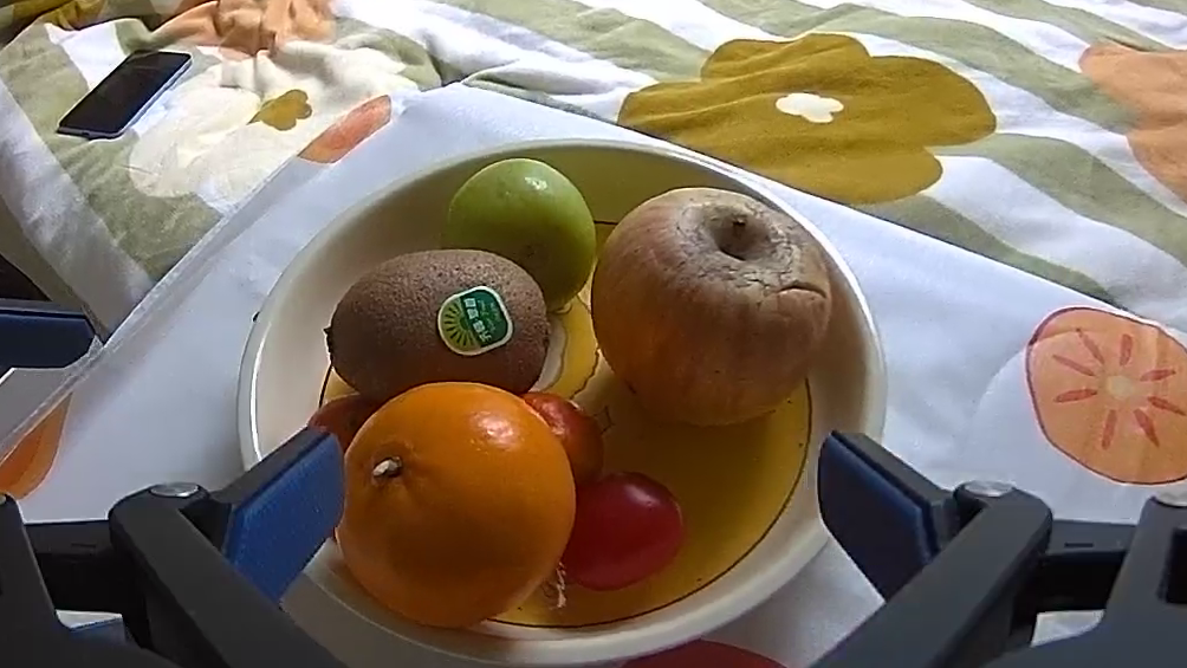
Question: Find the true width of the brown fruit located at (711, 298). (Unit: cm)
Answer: Width-wise, the brown fruit located at (711, 298) comes in at 6.8 cm.

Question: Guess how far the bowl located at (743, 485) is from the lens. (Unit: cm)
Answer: The z-distance from the camera to the bowl located at (743, 485) is 25.5 cm.

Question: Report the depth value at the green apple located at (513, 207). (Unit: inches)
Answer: The distance from the camera to the green apple located at (513, 207) is 11.3 in.

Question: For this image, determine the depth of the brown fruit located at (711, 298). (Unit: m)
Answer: The camera is separated from the brown fruit located at (711, 298) by 0.235 m.

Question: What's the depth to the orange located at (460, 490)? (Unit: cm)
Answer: The z-distance from the camera to the orange located at (460, 490) is 19.5 cm.

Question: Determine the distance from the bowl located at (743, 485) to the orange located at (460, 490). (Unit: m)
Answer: The estimated distance from the orange located at (460, 490) to the bowl located at (743, 485) is 0.100 m.

